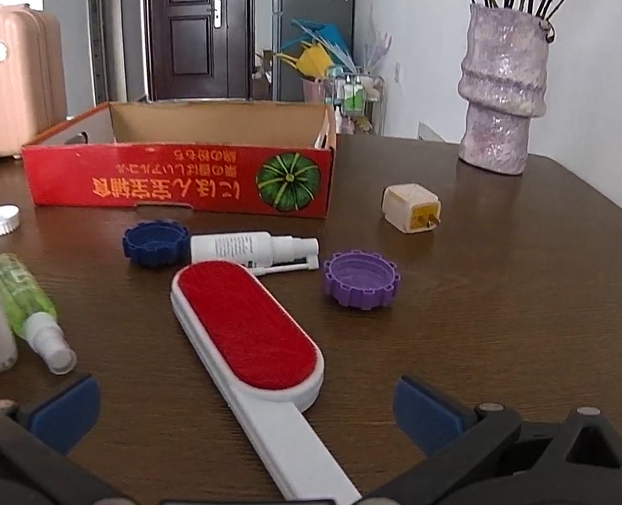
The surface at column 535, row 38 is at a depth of fifty-one centimetres.
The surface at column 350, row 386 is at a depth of twenty-five centimetres.
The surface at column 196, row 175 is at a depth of forty-one centimetres.
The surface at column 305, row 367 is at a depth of twenty-two centimetres.
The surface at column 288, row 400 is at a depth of twenty-one centimetres.
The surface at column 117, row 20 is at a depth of three hundred forty-one centimetres.
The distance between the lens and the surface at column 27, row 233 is thirty-seven centimetres.
